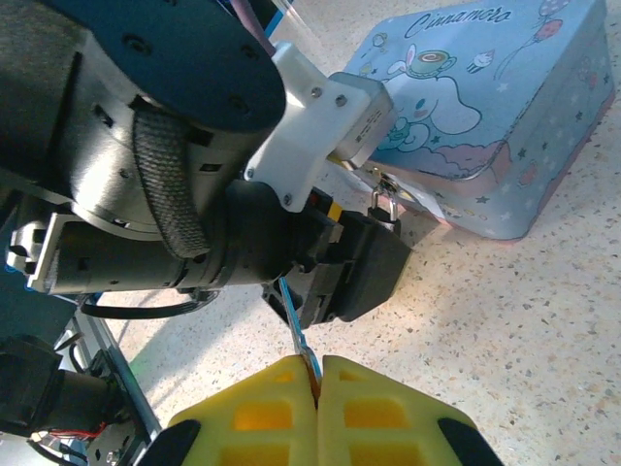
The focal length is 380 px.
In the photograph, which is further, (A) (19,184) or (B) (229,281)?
(B) (229,281)

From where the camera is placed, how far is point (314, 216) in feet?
0.618

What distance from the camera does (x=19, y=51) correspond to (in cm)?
8.4

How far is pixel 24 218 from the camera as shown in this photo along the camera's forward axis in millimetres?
136

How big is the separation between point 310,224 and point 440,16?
189 millimetres

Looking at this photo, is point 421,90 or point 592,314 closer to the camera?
point 592,314

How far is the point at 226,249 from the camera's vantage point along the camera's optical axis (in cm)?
17.4

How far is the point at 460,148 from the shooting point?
197 mm

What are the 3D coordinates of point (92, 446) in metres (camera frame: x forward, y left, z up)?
(0.406, 0.237, -0.226)

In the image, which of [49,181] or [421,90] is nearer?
[49,181]

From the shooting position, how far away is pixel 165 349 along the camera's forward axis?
427mm

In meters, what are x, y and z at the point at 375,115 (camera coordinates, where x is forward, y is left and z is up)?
(0.186, -0.031, 0.060)

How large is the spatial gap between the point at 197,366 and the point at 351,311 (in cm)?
22.9

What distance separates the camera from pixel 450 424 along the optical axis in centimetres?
6.1

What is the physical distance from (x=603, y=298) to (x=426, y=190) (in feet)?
0.345

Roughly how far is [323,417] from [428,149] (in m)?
0.179

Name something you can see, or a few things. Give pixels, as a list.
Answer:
- key (296, 325)
- padlock (383, 203)

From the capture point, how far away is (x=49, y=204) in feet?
0.431
